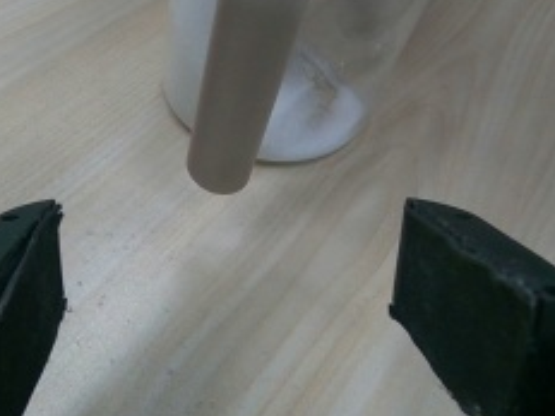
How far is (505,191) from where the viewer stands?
0.666 ft

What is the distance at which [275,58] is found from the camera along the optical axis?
112 millimetres

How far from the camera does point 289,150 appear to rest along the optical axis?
17.6cm

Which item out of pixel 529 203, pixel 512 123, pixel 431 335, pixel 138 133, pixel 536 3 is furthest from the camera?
pixel 536 3

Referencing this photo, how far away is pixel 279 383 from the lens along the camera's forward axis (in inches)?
5.42

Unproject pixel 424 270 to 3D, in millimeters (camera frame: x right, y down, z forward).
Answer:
(24, 11, 94)

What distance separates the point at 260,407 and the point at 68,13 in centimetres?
17.1

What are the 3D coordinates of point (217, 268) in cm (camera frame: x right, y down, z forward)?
(-1.8, 1.8, 15.3)

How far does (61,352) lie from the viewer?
126 millimetres

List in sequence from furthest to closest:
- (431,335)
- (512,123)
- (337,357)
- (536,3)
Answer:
(536,3) → (512,123) → (337,357) → (431,335)

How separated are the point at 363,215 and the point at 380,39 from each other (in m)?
0.056

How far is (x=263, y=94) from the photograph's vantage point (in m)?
0.118

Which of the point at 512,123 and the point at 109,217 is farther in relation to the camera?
the point at 512,123

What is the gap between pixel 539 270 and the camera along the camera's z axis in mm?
77

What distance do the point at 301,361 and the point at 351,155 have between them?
0.269ft

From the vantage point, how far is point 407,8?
151mm

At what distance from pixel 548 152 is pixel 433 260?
0.512 ft

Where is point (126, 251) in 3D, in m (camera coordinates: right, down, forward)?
(-0.044, 0.013, 0.148)

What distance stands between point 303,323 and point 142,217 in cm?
5.7

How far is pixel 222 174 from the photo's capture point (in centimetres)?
13.4

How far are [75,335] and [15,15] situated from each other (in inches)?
5.54

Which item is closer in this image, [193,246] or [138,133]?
[193,246]
